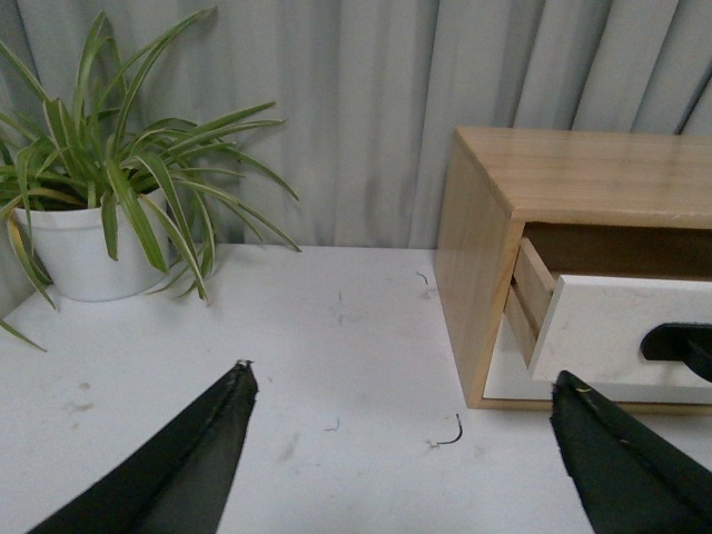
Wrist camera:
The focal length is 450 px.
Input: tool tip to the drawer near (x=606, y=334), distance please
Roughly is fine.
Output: 23 cm.
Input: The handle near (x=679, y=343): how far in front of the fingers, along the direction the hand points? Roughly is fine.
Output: 14 cm.
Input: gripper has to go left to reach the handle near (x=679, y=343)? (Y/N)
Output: N.
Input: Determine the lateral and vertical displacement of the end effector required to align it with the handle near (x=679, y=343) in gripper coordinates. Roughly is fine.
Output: Right by 19 cm / down by 10 cm.
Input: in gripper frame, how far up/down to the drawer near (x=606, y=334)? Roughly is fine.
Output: Down by 10 cm.
